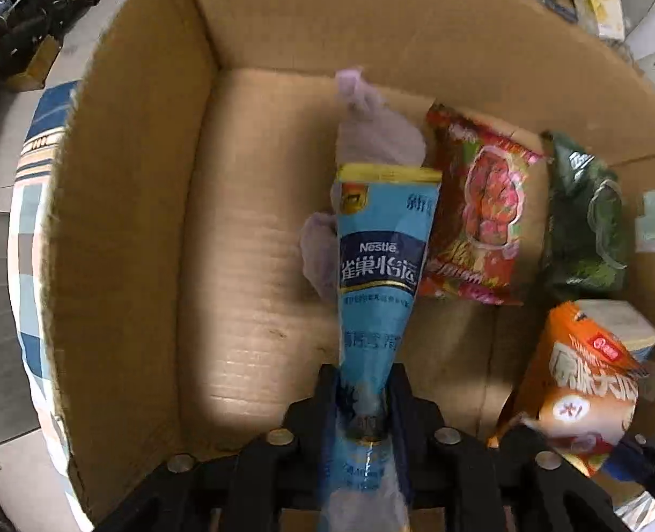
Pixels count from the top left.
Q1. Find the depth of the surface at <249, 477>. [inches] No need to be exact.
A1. 2 inches or so.

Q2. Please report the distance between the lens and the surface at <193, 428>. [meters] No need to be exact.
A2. Estimated at 0.18 meters.

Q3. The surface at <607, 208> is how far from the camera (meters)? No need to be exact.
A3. Somewhere near 0.15 meters.

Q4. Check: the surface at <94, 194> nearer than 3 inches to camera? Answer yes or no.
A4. no

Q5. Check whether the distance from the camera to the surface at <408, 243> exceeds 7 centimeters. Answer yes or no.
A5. yes

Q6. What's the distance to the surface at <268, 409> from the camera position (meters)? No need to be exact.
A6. 0.18 meters from the camera.

